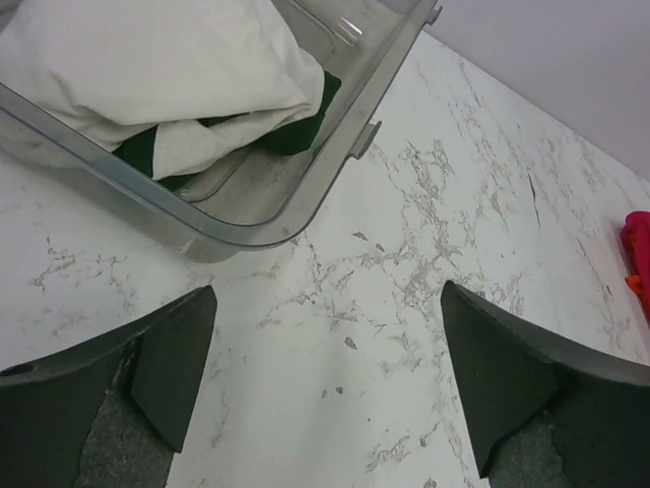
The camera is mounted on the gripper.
Operator: Which side would I find the grey bin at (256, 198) on relative to my fingers, left or right?
Robot: left
Operator: Quick check: fingertips to the grey bin, along the approach axis, how far? (in millimeters) Leave out the unit.
Robot: 135
